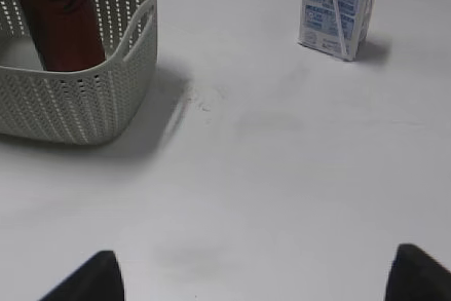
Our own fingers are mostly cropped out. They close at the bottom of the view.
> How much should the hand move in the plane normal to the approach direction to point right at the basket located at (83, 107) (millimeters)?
left by 125, down by 31
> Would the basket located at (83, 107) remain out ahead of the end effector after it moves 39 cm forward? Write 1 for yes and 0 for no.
0
